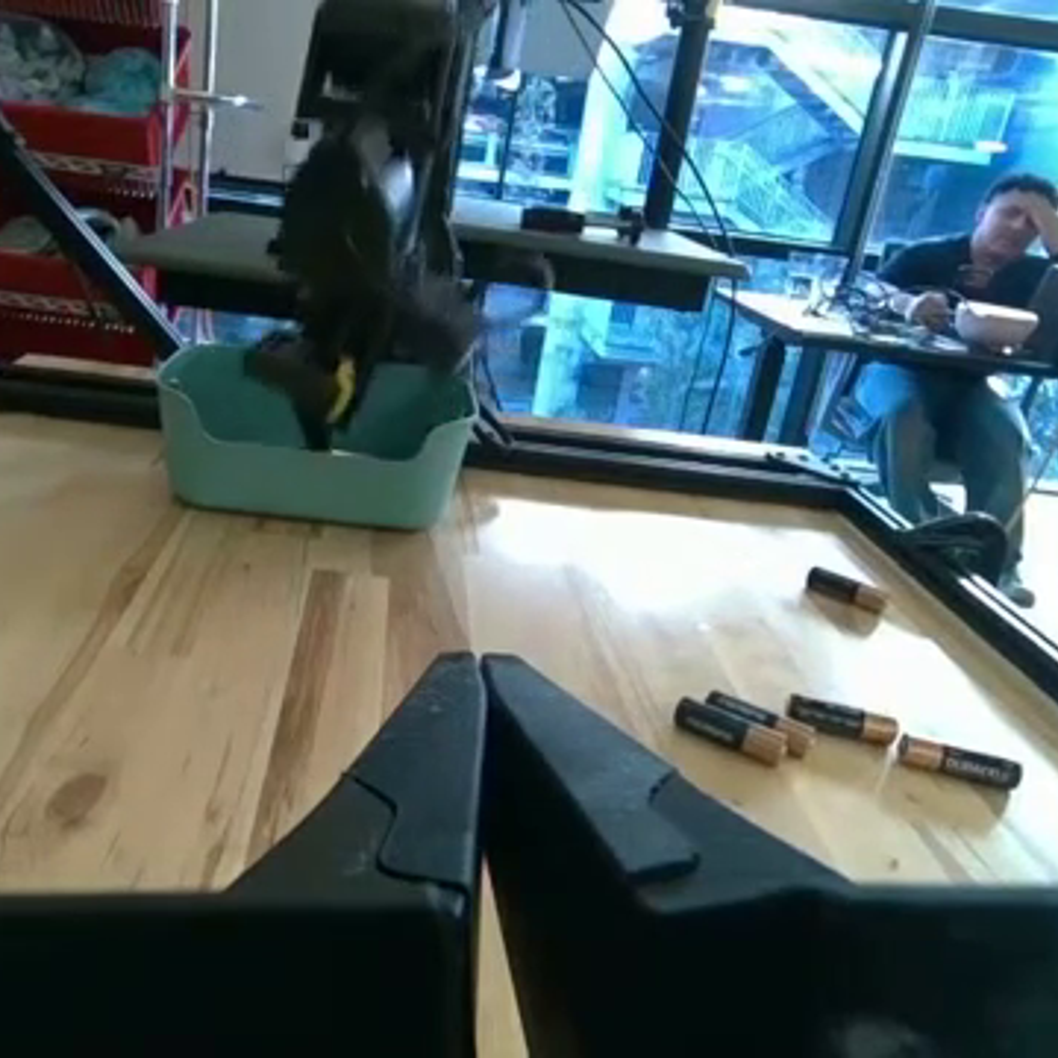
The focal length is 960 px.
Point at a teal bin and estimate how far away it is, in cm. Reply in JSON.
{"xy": [245, 468], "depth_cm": 58.7}
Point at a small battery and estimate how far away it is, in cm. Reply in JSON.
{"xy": [971, 765], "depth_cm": 42.3}
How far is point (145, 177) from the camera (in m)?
2.183
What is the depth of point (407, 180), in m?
0.494
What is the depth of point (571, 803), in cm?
6.9
